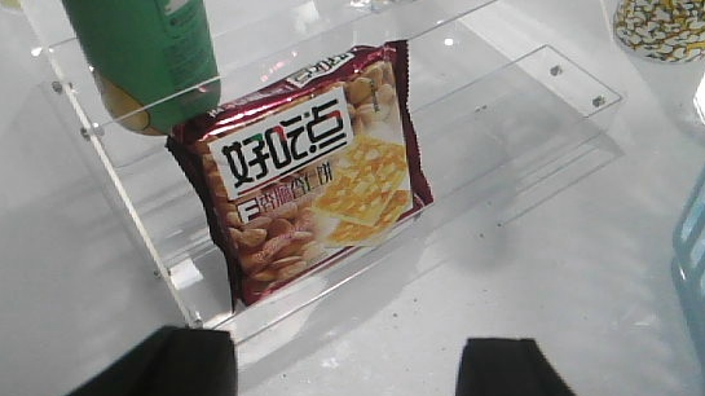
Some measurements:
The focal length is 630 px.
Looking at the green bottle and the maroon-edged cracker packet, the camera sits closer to the green bottle.
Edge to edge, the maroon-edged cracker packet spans 0.135 m.
